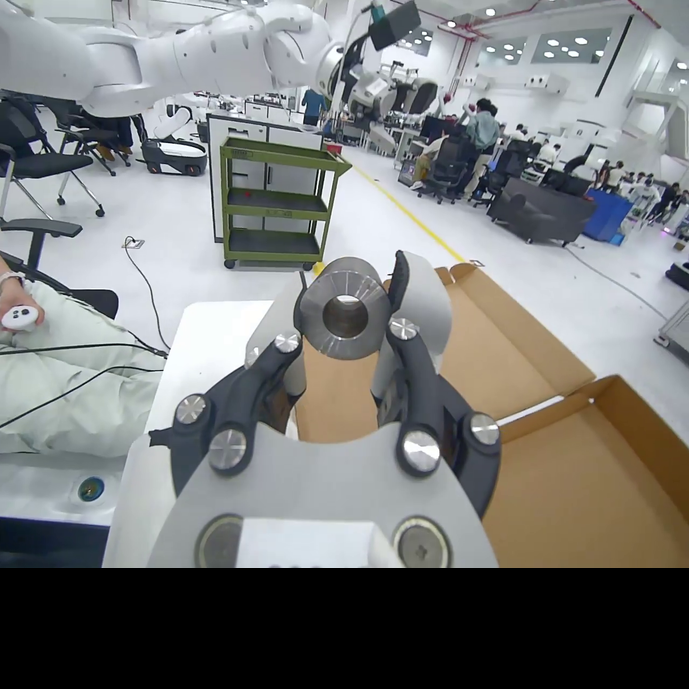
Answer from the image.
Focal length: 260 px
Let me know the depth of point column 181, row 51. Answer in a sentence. Point column 181, row 51 sits 0.37 m from the camera.
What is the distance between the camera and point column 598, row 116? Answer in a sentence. Point column 598, row 116 has a depth from the camera of 3.94 m.
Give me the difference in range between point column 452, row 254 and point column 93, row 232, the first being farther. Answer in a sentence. The distance from the camera to point column 452, row 254 exceeds that to point column 93, row 232 by 0.62 m.
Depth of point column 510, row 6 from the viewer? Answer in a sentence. The image puts point column 510, row 6 at a depth of 4.44 m.
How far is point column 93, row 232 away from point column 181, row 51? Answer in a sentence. Point column 93, row 232 and point column 181, row 51 sit about 2.01 m from each other.
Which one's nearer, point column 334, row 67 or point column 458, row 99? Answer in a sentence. Comparing point column 334, row 67 and point column 458, row 99, the smaller distance from the camera belongs to point column 334, row 67.
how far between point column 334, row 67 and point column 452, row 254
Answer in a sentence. The direct distance between point column 334, row 67 and point column 452, row 254 works out to 2.24 m.
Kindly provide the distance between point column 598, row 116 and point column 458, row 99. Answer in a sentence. The distance separating point column 598, row 116 and point column 458, row 99 is roughly 2.65 m.
